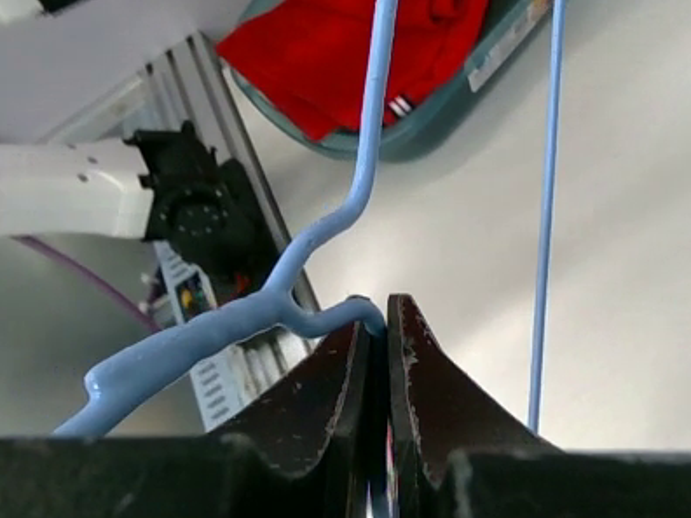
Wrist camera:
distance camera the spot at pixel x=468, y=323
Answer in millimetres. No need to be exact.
The z-distance from the camera to the spot at pixel x=468, y=323 is 528 millimetres.
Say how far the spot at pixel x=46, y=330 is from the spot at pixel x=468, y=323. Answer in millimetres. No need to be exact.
The vector from the spot at pixel x=46, y=330 to the spot at pixel x=468, y=323 has a length of 452 millimetres.
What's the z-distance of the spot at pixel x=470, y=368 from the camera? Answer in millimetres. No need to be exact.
The photo places the spot at pixel x=470, y=368 at a depth of 516 millimetres.
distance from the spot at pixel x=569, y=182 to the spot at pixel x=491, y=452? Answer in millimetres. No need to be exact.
A straight line from the spot at pixel x=569, y=182 to the spot at pixel x=491, y=452 would be 531 millimetres long.
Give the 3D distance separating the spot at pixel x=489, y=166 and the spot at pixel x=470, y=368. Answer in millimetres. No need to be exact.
Going straight from the spot at pixel x=489, y=166 to the spot at pixel x=470, y=368 covers 172 millimetres.
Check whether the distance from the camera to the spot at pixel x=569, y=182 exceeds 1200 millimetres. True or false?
False
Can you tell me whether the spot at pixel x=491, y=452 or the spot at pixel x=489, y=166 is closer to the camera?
Of the spot at pixel x=489, y=166 and the spot at pixel x=491, y=452, the one nearer the lens is the spot at pixel x=491, y=452.
